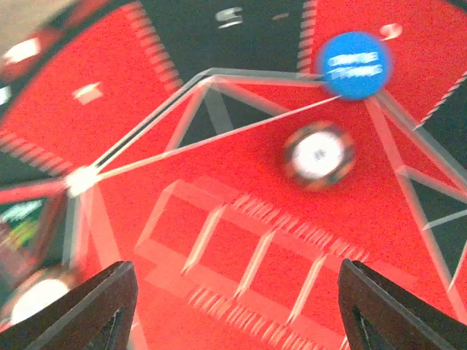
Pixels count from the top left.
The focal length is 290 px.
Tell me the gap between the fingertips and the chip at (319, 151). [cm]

10.7

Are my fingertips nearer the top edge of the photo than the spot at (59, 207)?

no

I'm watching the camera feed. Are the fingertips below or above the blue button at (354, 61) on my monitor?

below

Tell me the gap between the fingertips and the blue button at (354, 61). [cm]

17.0

